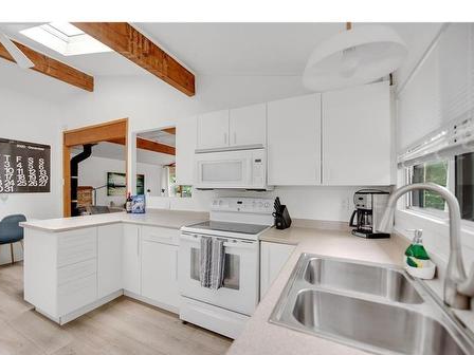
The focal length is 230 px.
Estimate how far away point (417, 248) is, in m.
1.006
